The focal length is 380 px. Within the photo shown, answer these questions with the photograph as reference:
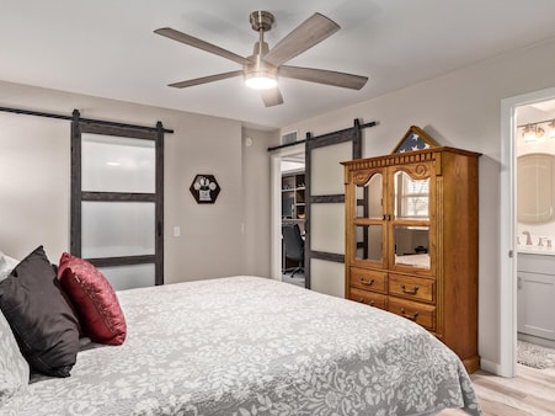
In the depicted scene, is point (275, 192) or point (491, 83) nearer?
point (491, 83)

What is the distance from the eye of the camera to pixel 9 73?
3.37 m

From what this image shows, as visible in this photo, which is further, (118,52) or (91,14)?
(118,52)

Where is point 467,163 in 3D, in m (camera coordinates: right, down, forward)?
(1.56, -0.37, 3.11)

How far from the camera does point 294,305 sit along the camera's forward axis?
222cm

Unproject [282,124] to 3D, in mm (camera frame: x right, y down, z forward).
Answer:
(68, -1161, 5303)

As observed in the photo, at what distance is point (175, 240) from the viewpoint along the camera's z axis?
4509mm

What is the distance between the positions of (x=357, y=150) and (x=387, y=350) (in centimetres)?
290

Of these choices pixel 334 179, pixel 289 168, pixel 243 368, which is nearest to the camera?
pixel 243 368

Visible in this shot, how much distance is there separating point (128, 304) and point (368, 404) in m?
1.50

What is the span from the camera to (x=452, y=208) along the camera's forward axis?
9.81 ft

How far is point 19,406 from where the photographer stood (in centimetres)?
108

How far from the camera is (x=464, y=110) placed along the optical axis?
3278 millimetres

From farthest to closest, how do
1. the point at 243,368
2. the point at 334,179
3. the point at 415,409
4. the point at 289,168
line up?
the point at 289,168 > the point at 334,179 > the point at 415,409 > the point at 243,368

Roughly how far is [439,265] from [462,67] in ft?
5.57

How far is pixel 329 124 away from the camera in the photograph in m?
4.67

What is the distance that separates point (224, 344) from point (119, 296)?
1.24m

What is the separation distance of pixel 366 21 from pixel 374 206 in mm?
1637

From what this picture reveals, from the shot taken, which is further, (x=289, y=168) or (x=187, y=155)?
(x=289, y=168)

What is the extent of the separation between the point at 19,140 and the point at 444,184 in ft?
12.7

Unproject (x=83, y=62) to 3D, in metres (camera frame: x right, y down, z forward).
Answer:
(-1.59, -1.19, 3.10)

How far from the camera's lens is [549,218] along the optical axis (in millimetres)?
4221

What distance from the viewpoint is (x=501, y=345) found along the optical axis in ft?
9.89
